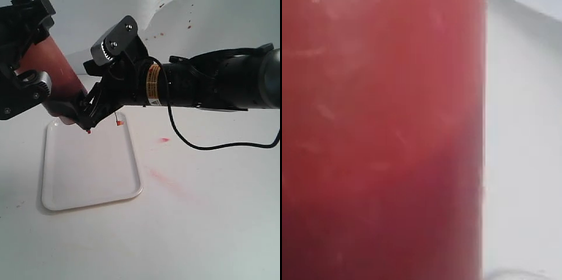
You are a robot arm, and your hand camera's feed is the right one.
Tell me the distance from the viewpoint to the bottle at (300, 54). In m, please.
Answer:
Around 0.086 meters.
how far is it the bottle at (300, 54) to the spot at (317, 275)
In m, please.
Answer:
They're about 0.033 meters apart.
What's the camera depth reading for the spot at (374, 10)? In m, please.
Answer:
Around 0.088 meters.
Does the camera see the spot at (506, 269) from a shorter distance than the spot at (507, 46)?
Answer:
Yes.
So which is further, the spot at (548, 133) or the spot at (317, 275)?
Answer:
Probably the spot at (548, 133).
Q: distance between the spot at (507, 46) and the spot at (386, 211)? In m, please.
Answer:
It comes to 0.510 meters.
